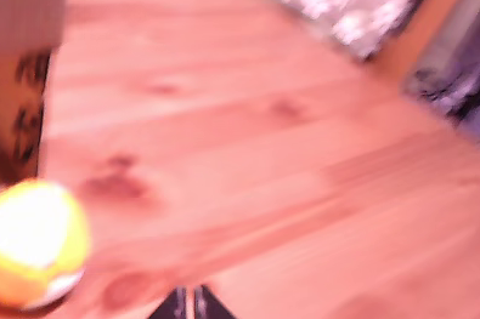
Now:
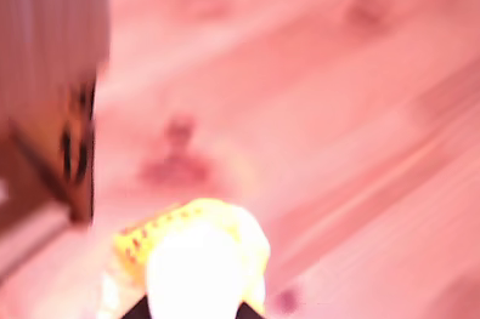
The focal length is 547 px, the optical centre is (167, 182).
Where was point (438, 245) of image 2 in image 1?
[341, 269]
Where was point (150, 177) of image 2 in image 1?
[92, 189]
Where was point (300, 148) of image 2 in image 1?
[226, 186]
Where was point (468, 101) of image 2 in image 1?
[370, 175]
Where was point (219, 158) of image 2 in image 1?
[155, 183]
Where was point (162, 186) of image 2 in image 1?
[101, 195]
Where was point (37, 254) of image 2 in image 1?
out of view
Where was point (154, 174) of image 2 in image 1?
[96, 187]
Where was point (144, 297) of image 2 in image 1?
moved
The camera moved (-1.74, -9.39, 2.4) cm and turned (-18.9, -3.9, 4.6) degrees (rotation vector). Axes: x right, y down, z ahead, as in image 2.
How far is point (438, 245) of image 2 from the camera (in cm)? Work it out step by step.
In image 1: (341, 269)
Lens distortion: small
With the camera's turn undone = (341, 269) rotated by (18.9, 3.9, -4.6) degrees = (384, 71)
Parallax in y = 71 - 245 = -174 px
Pixels from centre = 71 - 182 = -111 px
Depth = (focal length * move down - pixels from centre * move ahead) / parallax = (547 * (-9.39) - (-111) * 2.4) / (-174) = (-5136.33 - (-266.4)) / (-174) = -4869.93 / (-174) = 28.0 cm
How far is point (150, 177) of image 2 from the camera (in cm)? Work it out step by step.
In image 1: (92, 189)
Lens distortion: small
With the camera's turn undone = (92, 189) rotated by (18.9, 3.9, -4.6) degrees = (120, 8)
Parallax in y = 8 - 177 = -169 px
Pixels from centre = 8 - 182 = -174 px
Depth = (focal length * move down - pixels from centre * move ahead) / parallax = (547 * (-9.39) - (-174) * 2.4) / (-169) = (-5136.33 - (-417.6)) / (-169) = -4718.73 / (-169) = 27.9 cm
